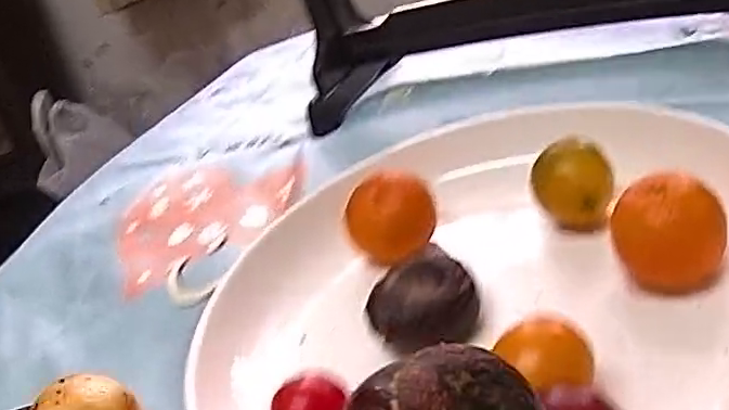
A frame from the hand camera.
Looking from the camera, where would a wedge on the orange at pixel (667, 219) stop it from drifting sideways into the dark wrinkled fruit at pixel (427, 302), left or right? left
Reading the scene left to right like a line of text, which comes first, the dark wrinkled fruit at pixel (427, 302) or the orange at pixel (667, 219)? the dark wrinkled fruit
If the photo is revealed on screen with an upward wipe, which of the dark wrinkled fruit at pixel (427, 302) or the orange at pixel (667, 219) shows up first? the dark wrinkled fruit
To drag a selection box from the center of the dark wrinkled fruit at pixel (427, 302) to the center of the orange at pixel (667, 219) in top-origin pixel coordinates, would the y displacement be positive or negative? negative
